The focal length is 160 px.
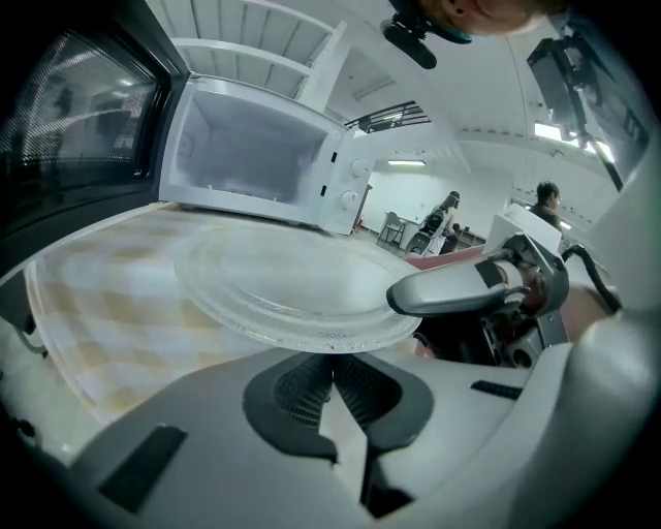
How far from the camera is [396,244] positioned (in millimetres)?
3780

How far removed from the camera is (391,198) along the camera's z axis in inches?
158.33

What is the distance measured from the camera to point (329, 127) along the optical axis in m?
0.267

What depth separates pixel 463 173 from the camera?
8.562ft

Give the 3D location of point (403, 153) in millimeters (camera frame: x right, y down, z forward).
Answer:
(1988, -3073, 3506)

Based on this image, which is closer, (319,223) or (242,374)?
(242,374)

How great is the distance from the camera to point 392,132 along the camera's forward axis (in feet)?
9.476

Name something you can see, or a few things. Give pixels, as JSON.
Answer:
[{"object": "white microwave", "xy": [258, 155]}, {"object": "plate", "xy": [289, 278]}]

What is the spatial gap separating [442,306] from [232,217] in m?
0.359

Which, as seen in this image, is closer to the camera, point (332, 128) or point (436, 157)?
point (332, 128)

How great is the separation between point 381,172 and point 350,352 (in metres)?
5.215

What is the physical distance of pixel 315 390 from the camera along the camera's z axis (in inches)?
3.23

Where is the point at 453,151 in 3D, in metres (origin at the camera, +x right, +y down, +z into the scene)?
(2.466, -2.287, 2.212)

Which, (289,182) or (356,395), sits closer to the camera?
(356,395)

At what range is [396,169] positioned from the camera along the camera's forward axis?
383.8 centimetres

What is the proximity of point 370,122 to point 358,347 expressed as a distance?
547.1 centimetres

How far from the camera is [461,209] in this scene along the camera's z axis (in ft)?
9.065

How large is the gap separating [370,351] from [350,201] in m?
0.313
